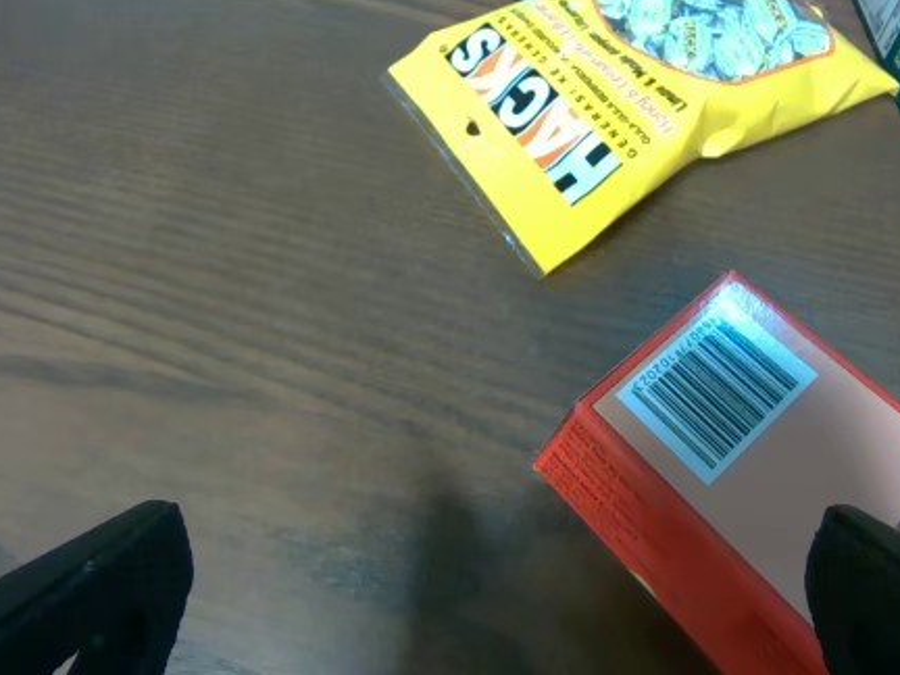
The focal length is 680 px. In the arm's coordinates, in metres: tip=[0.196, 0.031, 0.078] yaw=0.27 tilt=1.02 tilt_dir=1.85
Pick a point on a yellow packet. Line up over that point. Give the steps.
Yellow packet: at (669, 61)
Spot straight below the gripper: (492, 622)
Gap right in the image ≈ 0.063 m
Gap up in the image ≈ 0.181 m
Image right, in the arm's axes = (cos(yaw), sin(yaw)) = (cos(0.27), sin(0.27)) = (0.964, 0.267)
Image up, in the arm's axes = (-sin(yaw), cos(yaw)) = (-0.267, 0.964)
Move = gap right × image right + gap up × image up = 0.063 × (0.964, 0.267) + 0.181 × (-0.267, 0.964) = (0.012, 0.191) m
Goal = tip + move = (0.196, 0.031) + (0.012, 0.191) = (0.208, 0.222) m
Distance to move = √(0.012² + 0.191²) = 0.191 m
Already lined up (within 0.02 m)? 0.191 ≥ 0.02, so no
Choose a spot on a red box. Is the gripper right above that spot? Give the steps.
Red box: at (734, 434)
Spot straight below the gripper: (492, 622)
Gap right in the image ≈ 0.055 m
Gap up in the image ≈ 0.035 m
Image right, in the arm's axes = (cos(yaw), sin(yaw)) = (cos(0.27), sin(0.27)) = (0.964, 0.267)
Image up, in the arm's axes = (-sin(yaw), cos(yaw)) = (-0.267, 0.964)
Move = gap right × image right + gap up × image up = 0.055 × (0.964, 0.267) + 0.035 × (-0.267, 0.964) = (0.044, 0.048) m
Goal = tip + move = (0.196, 0.031) + (0.044, 0.048) = (0.240, 0.079) m
Distance to move = √(0.044² + 0.048²) = 0.065 m
Lined up (within 0.02 m)? 0.065 ≥ 0.02, so no
